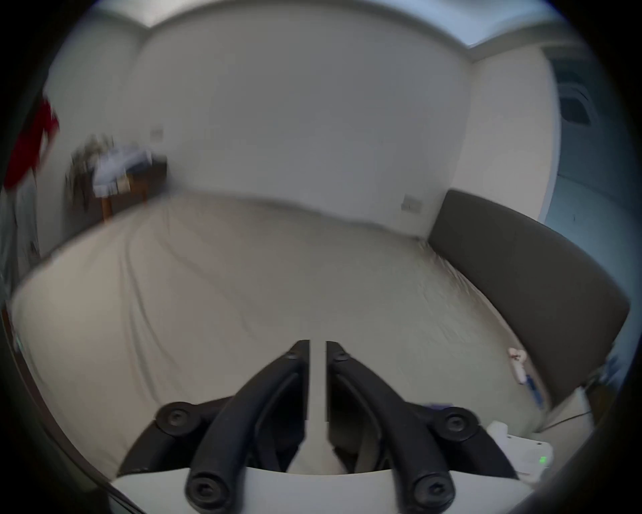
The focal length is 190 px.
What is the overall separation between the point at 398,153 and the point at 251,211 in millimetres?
1052

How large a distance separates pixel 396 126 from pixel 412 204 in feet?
1.942

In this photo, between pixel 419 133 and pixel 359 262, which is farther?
pixel 419 133

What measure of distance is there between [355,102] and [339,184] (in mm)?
603

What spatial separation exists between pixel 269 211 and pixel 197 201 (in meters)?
0.463

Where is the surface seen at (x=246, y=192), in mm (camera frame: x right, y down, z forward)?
(-538, -472, 1247)

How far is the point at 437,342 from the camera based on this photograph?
44.9 cm

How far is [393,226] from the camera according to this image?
4.560 feet

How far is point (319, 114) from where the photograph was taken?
40.19 inches

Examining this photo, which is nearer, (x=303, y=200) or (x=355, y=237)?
(x=355, y=237)

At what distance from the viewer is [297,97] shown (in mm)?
958

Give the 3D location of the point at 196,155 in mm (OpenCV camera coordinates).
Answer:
(-933, -765, 1090)

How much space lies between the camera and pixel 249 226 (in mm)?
817

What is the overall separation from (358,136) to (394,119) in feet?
0.990

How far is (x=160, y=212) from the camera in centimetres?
71.5

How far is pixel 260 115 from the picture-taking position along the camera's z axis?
1004mm

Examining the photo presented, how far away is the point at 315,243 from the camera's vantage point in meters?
0.826

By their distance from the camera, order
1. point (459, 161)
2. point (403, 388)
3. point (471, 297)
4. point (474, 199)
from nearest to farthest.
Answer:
point (403, 388)
point (471, 297)
point (474, 199)
point (459, 161)

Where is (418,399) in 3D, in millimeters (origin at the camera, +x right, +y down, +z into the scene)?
(198, 290, 286)

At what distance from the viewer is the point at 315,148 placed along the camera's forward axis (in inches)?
44.39

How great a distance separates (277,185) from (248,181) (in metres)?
0.215

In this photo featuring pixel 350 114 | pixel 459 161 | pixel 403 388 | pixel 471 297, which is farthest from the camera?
pixel 459 161
